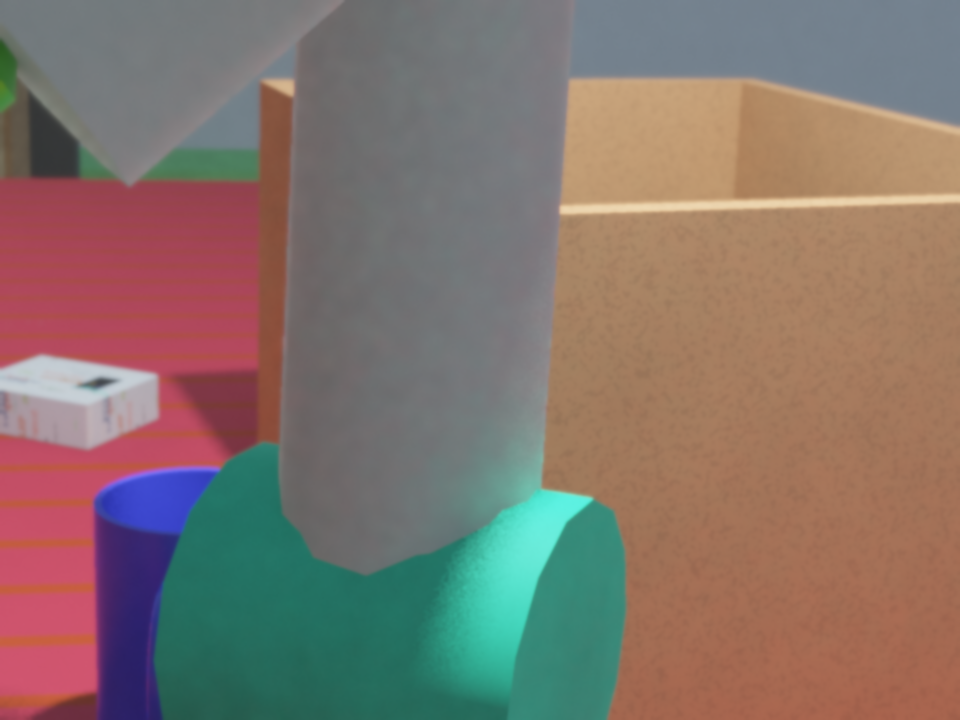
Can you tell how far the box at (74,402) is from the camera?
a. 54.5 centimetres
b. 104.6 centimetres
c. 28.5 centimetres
b
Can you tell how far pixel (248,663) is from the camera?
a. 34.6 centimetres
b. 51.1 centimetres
b
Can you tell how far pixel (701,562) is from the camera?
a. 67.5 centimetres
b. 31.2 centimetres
a
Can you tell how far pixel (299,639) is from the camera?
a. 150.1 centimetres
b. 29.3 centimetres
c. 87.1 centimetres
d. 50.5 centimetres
d
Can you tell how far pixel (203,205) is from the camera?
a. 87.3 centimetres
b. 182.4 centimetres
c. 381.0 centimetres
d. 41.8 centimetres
b
